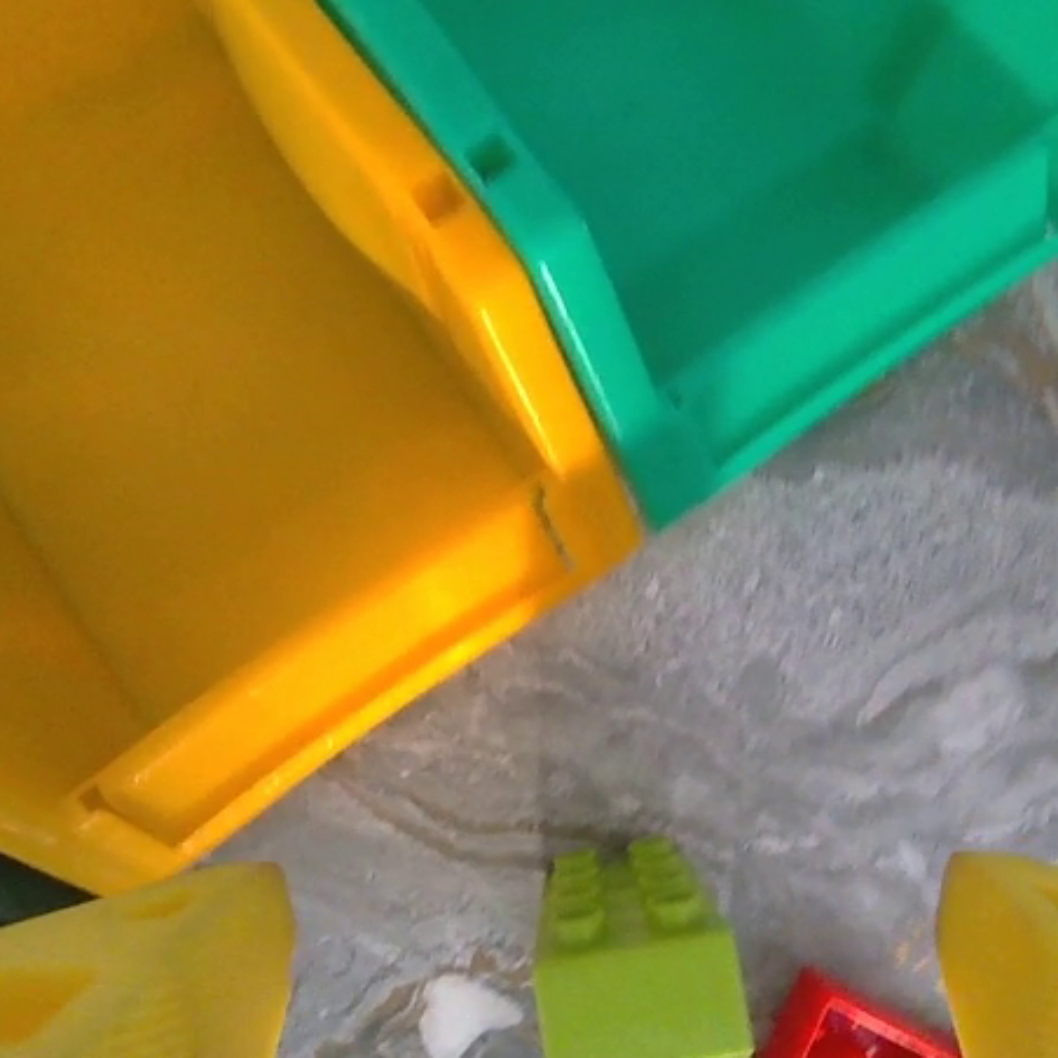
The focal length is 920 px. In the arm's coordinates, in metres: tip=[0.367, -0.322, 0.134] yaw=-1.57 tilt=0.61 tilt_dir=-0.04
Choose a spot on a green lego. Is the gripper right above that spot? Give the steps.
Green lego: pixel (640, 981)
Spot straight below the gripper: (593, 802)
Gap right in the picture ≈ 0.006 m
Gap up in the picture ≈ -0.019 m
Picture right, in the arm's axes = (cos(yaw), sin(yaw)) = (cos(-1.57), sin(-1.57)) = (0.001, -1.000)
Picture up, in the arm's axes = (-sin(yaw), cos(yaw)) = (1.000, 0.001)
Move = gap right · picture right + gap up · picture up = 0.006 · (0.001, -1.000) + (-0.019) · (1.000, 0.001) = (-0.019, -0.006) m
New position = tip + move = (0.367, -0.322) + (-0.019, -0.006) = (0.348, -0.328) m
Distance to move = √((-0.019)² + (-0.006)²) = 0.01992 m
Lined up (within 0.02 m)? 0.01992 < 0.02, so yes
